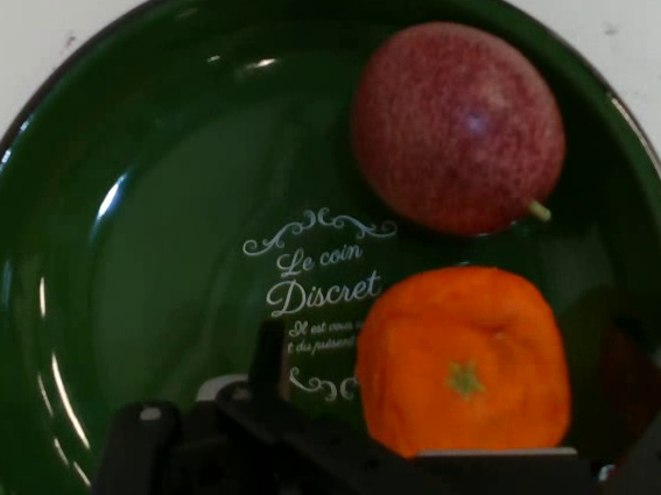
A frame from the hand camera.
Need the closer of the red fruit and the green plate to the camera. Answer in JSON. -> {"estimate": "red fruit"}
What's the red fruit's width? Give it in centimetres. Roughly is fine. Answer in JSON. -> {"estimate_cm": 6}
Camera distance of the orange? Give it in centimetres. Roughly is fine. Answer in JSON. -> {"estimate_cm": 18}
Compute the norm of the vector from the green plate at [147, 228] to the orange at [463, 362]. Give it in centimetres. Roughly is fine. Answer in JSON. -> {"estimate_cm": 12}
